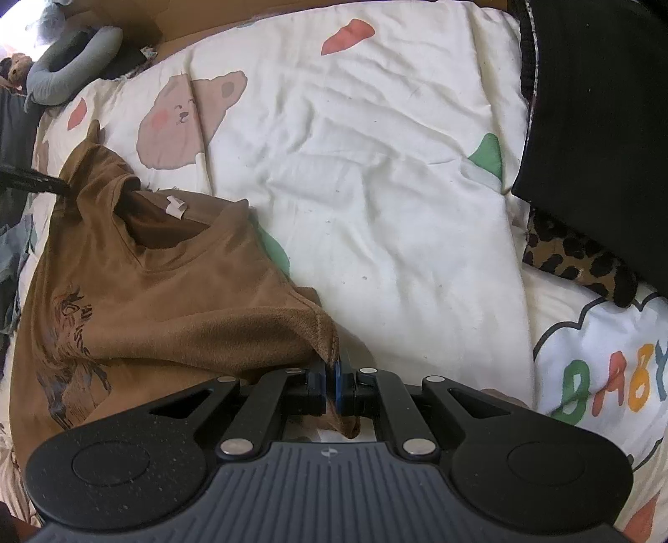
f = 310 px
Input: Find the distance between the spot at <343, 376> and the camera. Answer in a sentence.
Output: The spot at <343, 376> has a depth from the camera of 0.103 meters.
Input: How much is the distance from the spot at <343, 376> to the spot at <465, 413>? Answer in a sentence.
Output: The Euclidean distance from the spot at <343, 376> to the spot at <465, 413> measures 0.047 meters.
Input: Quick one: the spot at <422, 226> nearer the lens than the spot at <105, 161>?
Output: yes
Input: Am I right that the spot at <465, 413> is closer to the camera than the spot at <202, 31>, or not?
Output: yes
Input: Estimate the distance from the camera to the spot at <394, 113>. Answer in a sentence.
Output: The spot at <394, 113> appears at a camera distance of 0.236 meters.
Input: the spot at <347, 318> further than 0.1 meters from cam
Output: yes
